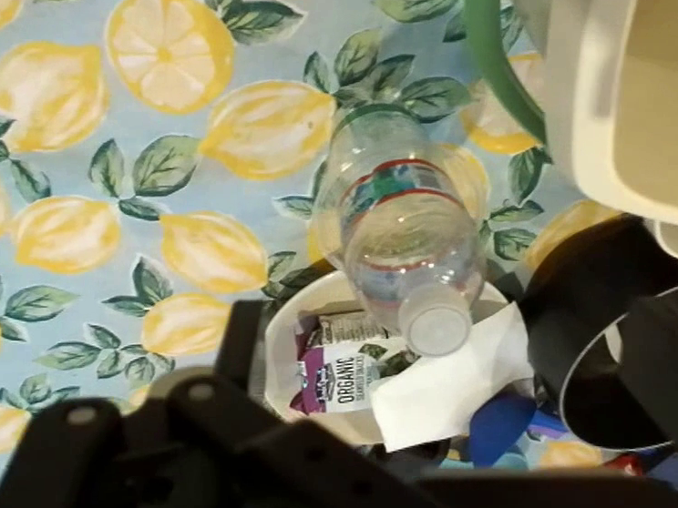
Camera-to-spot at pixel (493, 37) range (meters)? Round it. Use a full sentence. The scene depth at the spot at pixel (493, 37) is 0.32 meters.
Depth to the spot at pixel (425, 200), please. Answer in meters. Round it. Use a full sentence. The spot at pixel (425, 200) sits 0.30 meters from the camera.
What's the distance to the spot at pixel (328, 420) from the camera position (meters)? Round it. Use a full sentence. The distance between the camera and the spot at pixel (328, 420) comes out to 0.61 meters.
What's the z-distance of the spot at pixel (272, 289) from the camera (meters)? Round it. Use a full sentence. The spot at pixel (272, 289) is at a depth of 0.53 meters.
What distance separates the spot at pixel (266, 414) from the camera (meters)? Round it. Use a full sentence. From the lens, the spot at pixel (266, 414) is about 0.11 meters away.
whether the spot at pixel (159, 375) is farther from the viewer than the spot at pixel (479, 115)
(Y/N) Y.
